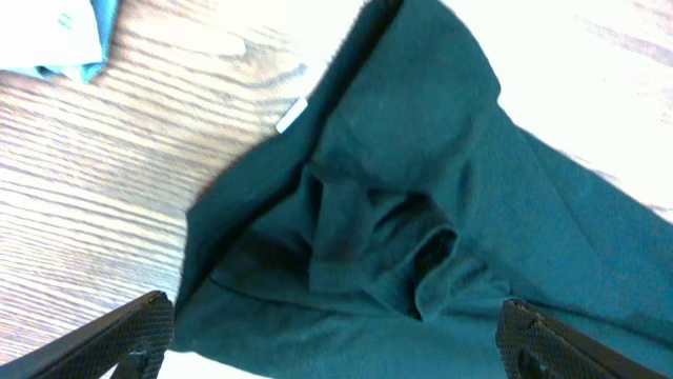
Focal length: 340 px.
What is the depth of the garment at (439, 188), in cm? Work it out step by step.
Physical size ≈ 28.9 cm
Edges: (211, 188), (615, 188)
Size in the image = 615 - 211 = 404 px
Depth = focal length * physical size / size in the image = 340 * 28.9 / 404 = 24.3 cm
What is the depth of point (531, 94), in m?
0.234
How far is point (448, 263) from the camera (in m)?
0.233
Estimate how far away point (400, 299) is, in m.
0.231
